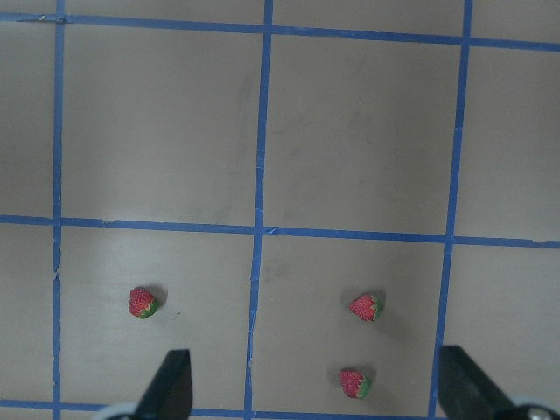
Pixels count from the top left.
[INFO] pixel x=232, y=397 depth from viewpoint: 51.7 cm
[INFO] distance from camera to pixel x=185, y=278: 50.2 cm
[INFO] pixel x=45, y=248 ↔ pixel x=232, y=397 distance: 29.6 cm
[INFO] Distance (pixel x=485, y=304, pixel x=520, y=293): 4.6 cm
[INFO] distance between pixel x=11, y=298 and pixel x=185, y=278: 21.5 cm
